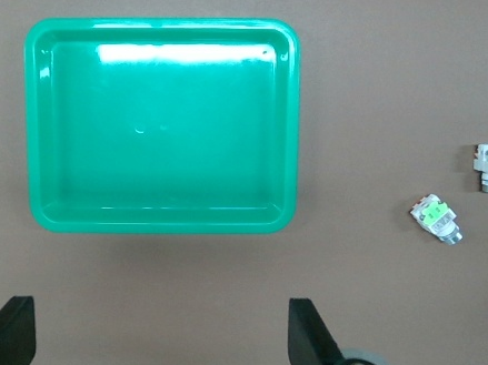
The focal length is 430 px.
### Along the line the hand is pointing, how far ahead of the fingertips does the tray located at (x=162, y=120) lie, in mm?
About 395 millimeters.

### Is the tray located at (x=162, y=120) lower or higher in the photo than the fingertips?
Higher.

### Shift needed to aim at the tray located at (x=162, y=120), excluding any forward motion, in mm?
Left by 25 millimeters, up by 59 millimeters.

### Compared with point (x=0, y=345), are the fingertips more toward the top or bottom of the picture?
Top.

